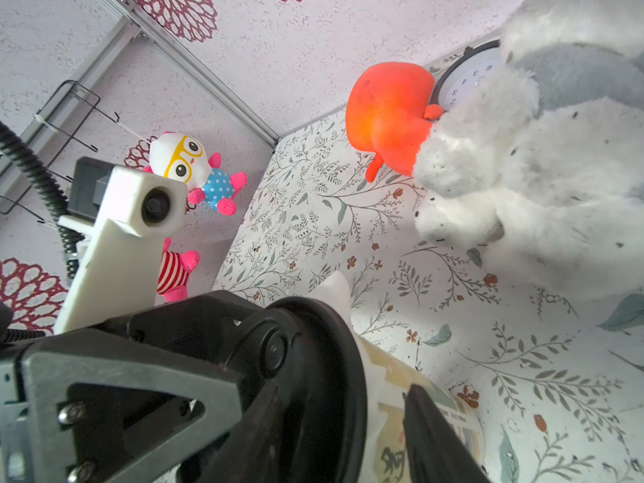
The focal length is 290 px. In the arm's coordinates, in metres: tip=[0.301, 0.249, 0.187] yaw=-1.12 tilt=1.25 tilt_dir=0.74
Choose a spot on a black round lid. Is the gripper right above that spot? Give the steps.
Black round lid: pixel (326, 378)
Where the gripper would land: (351, 405)
Offset right in the image ≈ -0.007 m
Offset up in the image ≈ 0.008 m
Image right, in the arm's axes = (cos(yaw), sin(yaw)) = (cos(-1.12), sin(-1.12)) = (0.436, -0.900)
Image up, in the arm's axes = (-sin(yaw), cos(yaw)) = (0.900, 0.436)
Move = offset right × image right + offset up × image up = -0.007 × (0.436, -0.900) + 0.008 × (0.900, 0.436) = (0.004, 0.010) m
Target = tip + move = (0.301, 0.249) + (0.004, 0.010) = (0.305, 0.259) m
Distance to move = √(0.004² + 0.010²) = 0.011 m
Lined up (within 0.02 m)? 0.011 < 0.02, so yes
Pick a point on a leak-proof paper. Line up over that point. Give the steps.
Leak-proof paper: pixel (380, 401)
Where the gripper would land: (351, 405)
Offset right in the image ≈ 0.001 m
Offset up in the image ≈ 0.003 m
Image right, in the arm's axes = (cos(yaw), sin(yaw)) = (cos(-1.12), sin(-1.12)) = (0.436, -0.900)
Image up, in the arm's axes = (-sin(yaw), cos(yaw)) = (0.900, 0.436)
Move = offset right × image right + offset up × image up = 0.001 × (0.436, -0.900) + 0.003 × (0.900, 0.436) = (0.003, 0.000) m
Target = tip + move = (0.301, 0.249) + (0.003, 0.000) = (0.304, 0.249) m
Distance to move = √(0.003² + 0.000²) = 0.003 m
Already lined up (within 0.02 m)? 0.003 < 0.02, so yes
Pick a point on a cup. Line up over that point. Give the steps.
Cup: pixel (462, 414)
Where the gripper would land: (351, 405)
Offset right in the image ≈ -0.015 m (measured parallel to the ground, though from here the point appears right of the landing spot)
Offset up in the image ≈ 0.016 m (measured parallel to the ground, though from here the point appears below the landing spot)
Image right, in the arm's axes = (cos(yaw), sin(yaw)) = (cos(-1.12), sin(-1.12)) = (0.436, -0.900)
Image up, in the arm's axes = (-sin(yaw), cos(yaw)) = (0.900, 0.436)
Move = offset right × image right + offset up × image up = -0.015 × (0.436, -0.900) + 0.016 × (0.900, 0.436) = (0.008, 0.020) m
Target = tip + move = (0.301, 0.249) + (0.008, 0.020) = (0.309, 0.269) m
Distance to move = √(0.008² + 0.020²) = 0.022 m
Already lined up (within 0.02 m)? 0.022 ≥ 0.02, so no
